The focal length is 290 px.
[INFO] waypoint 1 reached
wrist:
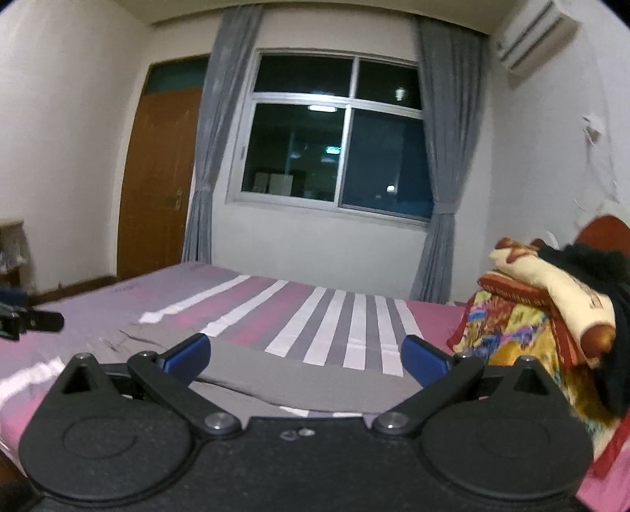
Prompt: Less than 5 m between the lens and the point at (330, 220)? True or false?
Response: true

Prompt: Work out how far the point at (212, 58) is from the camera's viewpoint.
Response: Its depth is about 1.94 m.

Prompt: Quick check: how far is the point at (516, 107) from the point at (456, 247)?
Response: ~1.20 m

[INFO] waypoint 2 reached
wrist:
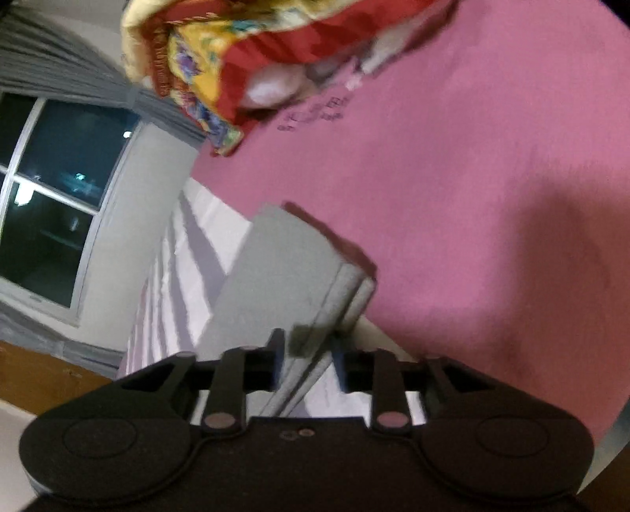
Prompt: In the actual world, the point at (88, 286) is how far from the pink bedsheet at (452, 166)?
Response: My estimate is 2.39 m.

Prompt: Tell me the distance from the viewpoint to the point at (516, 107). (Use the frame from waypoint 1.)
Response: 1.42 m, roughly.

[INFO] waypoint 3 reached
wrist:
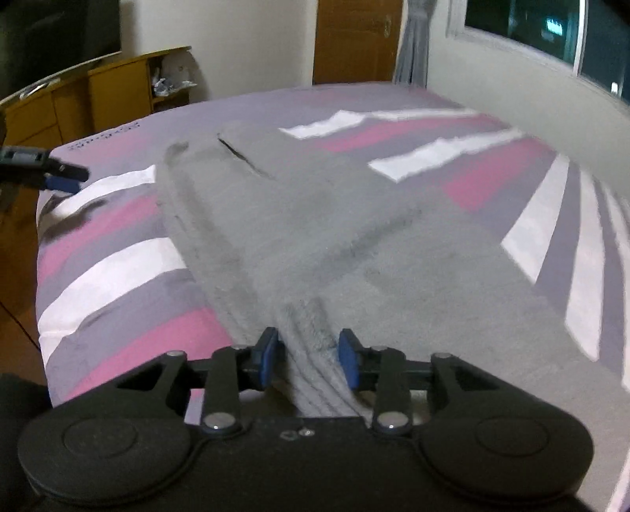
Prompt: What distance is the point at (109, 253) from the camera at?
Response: Looks like 0.21 m.

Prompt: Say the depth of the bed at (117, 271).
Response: Roughly 0.19 m from the viewpoint.

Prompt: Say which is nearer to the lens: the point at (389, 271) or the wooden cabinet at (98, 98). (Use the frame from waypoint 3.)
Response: That's the point at (389, 271).

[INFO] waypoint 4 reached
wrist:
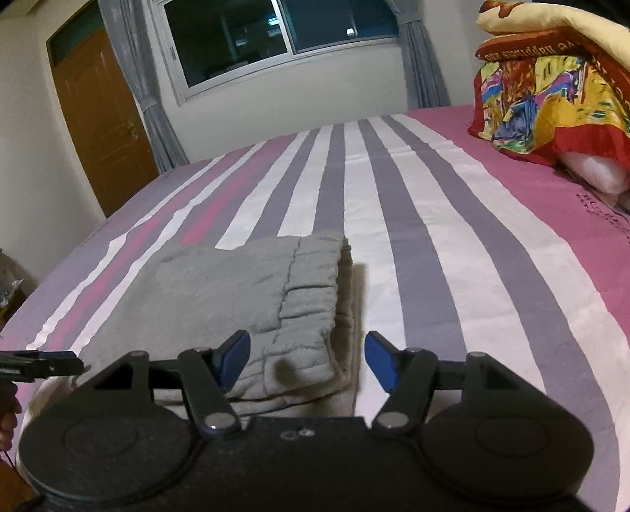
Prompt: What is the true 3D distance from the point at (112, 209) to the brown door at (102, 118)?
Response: Approximately 0.87 m.

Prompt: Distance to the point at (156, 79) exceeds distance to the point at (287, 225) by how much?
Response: It's 1.15 m deeper.

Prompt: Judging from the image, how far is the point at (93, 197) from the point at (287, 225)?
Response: approx 2.73 m

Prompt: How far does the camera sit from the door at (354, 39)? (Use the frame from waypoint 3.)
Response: 1.76 m from the camera.

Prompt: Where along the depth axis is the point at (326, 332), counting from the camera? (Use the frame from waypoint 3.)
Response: Its depth is about 0.15 m.

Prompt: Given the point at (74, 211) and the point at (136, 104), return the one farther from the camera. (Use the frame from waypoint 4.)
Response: The point at (74, 211) lies farther out.

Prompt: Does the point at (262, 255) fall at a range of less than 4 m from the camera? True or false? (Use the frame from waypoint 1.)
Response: true

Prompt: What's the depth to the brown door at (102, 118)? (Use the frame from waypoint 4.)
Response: The camera is 1.73 m from the brown door at (102, 118).

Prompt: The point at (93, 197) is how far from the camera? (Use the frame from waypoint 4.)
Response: Approximately 2.16 m.

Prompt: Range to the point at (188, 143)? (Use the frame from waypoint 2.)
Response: 1.76 m or so.

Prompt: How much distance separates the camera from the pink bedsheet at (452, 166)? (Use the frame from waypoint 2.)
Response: About 0.15 m.

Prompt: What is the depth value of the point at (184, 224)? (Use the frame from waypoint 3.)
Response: 0.21 m or so.

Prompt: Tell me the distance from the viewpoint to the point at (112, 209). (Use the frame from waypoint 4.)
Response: 2.23 m from the camera.

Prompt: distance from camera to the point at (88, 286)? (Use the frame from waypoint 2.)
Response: 1.73 m or so.

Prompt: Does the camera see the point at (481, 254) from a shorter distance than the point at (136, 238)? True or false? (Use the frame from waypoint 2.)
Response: true

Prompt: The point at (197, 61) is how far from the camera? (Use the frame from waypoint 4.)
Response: Approximately 1.61 m.

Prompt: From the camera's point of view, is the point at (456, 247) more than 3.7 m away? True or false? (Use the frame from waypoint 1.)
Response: false

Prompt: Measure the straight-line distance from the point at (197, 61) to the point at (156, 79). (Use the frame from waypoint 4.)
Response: Roughly 0.34 m in a straight line.

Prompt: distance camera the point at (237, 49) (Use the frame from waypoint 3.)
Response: Around 1.69 m.

